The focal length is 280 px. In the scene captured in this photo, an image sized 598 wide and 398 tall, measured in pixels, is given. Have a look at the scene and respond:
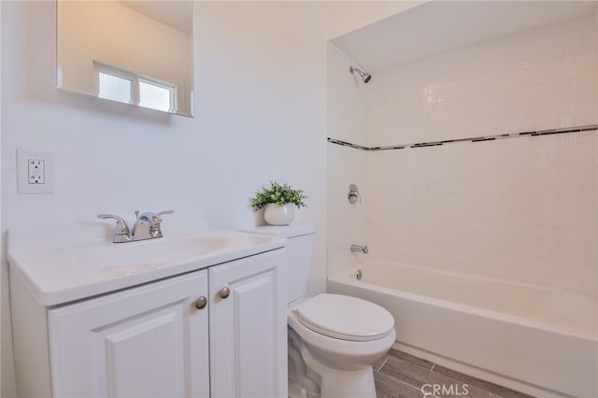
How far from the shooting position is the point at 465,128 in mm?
2270

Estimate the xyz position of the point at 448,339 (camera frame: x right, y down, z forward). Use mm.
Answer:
(878, 829, 1668)

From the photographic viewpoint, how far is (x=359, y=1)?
1967 millimetres

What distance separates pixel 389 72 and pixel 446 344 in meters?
2.24

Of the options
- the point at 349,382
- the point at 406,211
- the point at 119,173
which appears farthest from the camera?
the point at 406,211

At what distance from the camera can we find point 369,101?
8.95 ft

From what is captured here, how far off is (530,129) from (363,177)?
4.14 feet

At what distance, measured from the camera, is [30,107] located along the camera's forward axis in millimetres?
883

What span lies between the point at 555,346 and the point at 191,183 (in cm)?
192

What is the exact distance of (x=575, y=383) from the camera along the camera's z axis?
135 cm

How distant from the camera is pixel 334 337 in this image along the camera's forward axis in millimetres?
1207

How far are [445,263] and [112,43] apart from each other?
2580 millimetres

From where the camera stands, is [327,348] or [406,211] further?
[406,211]

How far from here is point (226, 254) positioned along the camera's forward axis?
849 mm

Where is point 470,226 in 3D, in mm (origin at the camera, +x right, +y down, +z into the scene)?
(1369, 220, 2260)

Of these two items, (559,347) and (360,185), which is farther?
(360,185)

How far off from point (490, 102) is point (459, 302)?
1.57 meters

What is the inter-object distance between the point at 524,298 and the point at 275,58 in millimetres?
2367

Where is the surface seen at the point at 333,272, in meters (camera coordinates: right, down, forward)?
(0.26, 0.56, 2.16)

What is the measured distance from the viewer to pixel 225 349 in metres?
0.85

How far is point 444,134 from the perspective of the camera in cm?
236

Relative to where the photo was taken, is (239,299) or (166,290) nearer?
(166,290)

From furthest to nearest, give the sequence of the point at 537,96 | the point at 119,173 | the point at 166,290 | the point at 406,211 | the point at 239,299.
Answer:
the point at 406,211 > the point at 537,96 > the point at 119,173 > the point at 239,299 > the point at 166,290
